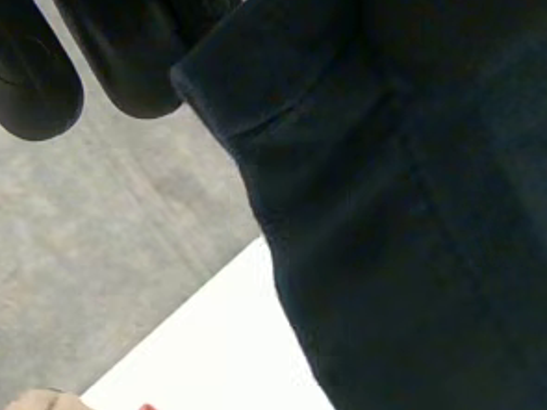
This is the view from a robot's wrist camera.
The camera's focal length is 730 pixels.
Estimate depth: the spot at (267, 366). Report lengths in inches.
23.4 inches.
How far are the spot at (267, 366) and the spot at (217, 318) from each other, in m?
0.130 meters.
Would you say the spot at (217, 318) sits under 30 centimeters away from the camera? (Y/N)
N.
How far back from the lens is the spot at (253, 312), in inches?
26.8 inches.
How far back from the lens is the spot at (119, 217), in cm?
75.2 centimeters.
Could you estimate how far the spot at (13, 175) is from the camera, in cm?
69.8 centimeters.
